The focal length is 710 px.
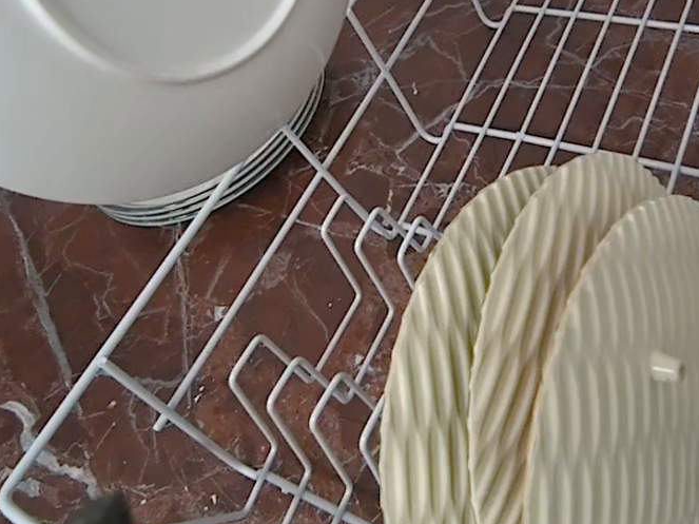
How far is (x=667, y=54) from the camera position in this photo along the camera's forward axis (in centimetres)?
45.1

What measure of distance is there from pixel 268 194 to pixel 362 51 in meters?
0.138

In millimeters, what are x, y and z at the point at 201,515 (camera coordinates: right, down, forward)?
(-75, 123, 440)

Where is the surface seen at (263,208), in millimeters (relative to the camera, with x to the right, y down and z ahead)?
(-59, -40, 536)

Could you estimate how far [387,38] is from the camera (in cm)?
57.7

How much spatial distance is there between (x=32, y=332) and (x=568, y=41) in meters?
0.430

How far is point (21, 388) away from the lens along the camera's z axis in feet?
1.770

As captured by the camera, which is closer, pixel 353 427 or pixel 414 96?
pixel 353 427

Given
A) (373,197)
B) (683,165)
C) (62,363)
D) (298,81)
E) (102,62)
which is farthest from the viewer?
(62,363)

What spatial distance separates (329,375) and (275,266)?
9.1 centimetres

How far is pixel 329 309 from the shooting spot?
47.1 centimetres

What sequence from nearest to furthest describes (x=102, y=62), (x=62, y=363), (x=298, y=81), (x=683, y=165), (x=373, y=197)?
1. (x=102, y=62)
2. (x=298, y=81)
3. (x=683, y=165)
4. (x=373, y=197)
5. (x=62, y=363)

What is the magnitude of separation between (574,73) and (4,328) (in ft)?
1.446

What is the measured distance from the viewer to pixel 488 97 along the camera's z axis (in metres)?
0.503

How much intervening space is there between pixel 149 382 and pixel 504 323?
0.314 meters

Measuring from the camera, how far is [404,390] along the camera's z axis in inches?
9.67

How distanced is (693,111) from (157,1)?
34.2cm

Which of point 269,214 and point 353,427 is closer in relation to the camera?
point 353,427

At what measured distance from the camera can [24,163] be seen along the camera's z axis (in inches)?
9.51

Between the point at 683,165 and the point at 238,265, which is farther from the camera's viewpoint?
the point at 238,265

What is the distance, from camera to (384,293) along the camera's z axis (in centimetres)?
45.7

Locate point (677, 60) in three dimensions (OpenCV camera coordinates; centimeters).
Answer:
(22.8, -12.9, 45.2)

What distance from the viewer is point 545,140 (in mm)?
442
